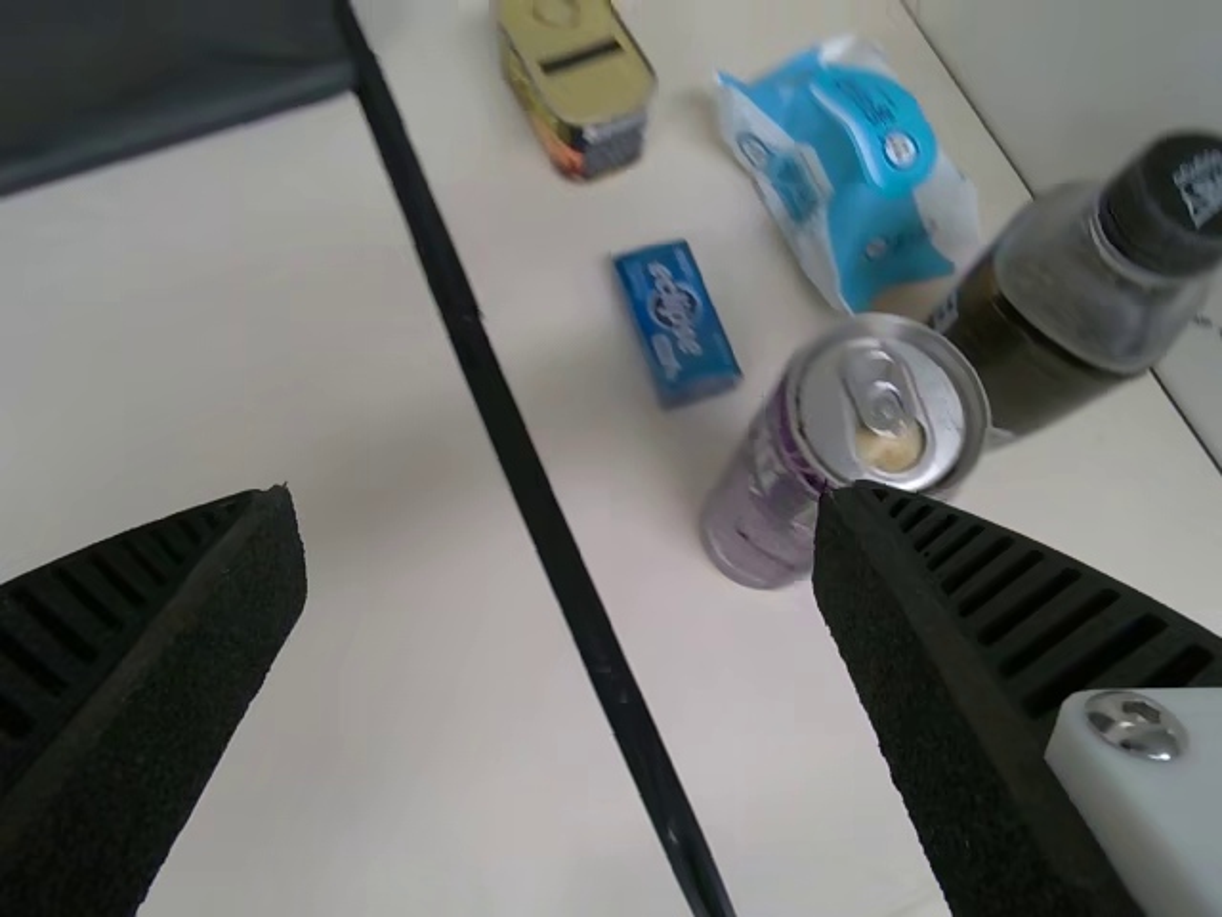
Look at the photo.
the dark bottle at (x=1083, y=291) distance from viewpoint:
24 cm
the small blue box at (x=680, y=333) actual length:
8 cm
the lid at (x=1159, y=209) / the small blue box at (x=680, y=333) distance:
19 cm
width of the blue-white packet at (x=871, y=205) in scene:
8 cm
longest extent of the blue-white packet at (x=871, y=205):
13 cm
